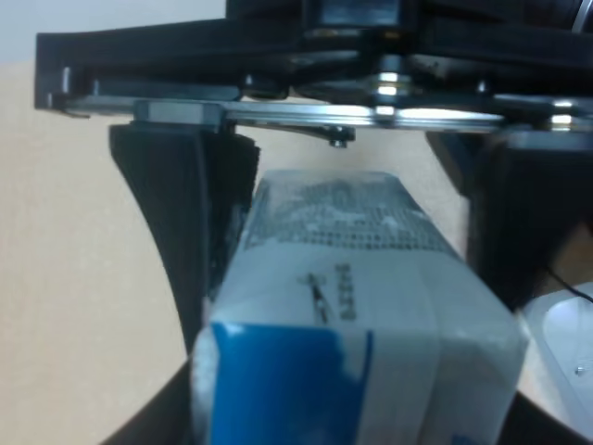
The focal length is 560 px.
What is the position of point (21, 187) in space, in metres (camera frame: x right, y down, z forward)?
(-0.240, -0.028, 0.500)

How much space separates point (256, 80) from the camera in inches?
5.13

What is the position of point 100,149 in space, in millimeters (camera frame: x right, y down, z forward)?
(-178, -64, 519)

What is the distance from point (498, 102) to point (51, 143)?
0.490m

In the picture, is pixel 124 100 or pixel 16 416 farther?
pixel 16 416

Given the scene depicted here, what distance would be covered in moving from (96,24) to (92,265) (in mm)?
320

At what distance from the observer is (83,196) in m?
0.489

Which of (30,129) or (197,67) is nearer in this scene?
(197,67)

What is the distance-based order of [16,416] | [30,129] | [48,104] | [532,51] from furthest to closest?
[30,129], [16,416], [48,104], [532,51]

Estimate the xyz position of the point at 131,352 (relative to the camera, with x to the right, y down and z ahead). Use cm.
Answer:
(-11.5, 9.3, 39.8)

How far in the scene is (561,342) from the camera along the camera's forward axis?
0.509 metres

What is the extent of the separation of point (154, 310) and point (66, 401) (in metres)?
0.082

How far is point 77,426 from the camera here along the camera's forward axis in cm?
37.1

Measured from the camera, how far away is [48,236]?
1.529 feet

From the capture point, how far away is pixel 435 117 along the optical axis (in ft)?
0.411

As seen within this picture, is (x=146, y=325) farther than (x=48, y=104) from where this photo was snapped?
Yes

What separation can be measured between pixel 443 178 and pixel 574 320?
0.193m

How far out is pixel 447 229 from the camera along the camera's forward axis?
0.434 m

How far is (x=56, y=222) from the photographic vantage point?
18.65 inches

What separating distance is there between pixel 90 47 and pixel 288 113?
48 mm

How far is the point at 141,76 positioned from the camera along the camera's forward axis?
0.134m

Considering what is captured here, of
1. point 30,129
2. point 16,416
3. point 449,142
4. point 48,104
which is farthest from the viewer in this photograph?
point 30,129

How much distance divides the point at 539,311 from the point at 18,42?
0.608m
